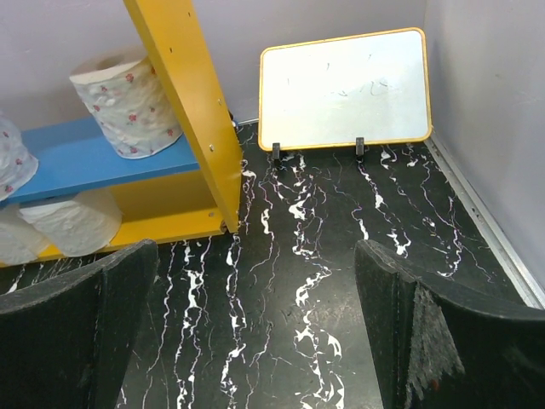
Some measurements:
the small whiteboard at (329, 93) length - 29.5 cm
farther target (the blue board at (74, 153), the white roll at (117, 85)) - The blue board
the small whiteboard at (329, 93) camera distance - 60.3 cm
